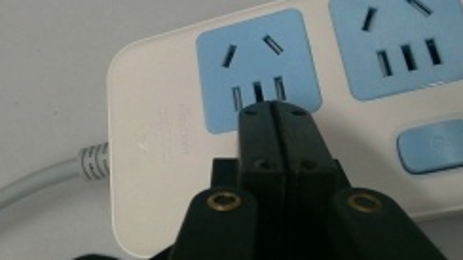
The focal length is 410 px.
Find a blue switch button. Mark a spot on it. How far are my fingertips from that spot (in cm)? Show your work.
Where the fingertips would meet: pixel (261, 128), depth ≈ 11.2 cm
Blue switch button: pixel (441, 143), depth ≈ 10.1 cm
Ahead = object depth − fingertip depth = 10.1 − 11.2 = -1.1 cm
Right of the fingertips ≈ 4.3 cm
Down from the fingertips ≈ 0.3 cm
Distance = √(ahead² + right² + down²) = √((-1.1)² + 4.3² + 0.3²) = 4.4 cm
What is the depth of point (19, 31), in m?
0.199
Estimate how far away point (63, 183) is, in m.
0.164
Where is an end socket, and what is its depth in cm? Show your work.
Position in the image: (259, 73)
Edges: (202, 83), (312, 57)
Apparent size = √((312 − 202)² + (83 − 57)²) = 113 px
True size ≈ 3.4 cm
Depth = focal length × true size / apparent size = 410 × 3.4 / 113 = 12.3 cm
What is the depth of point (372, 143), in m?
0.106
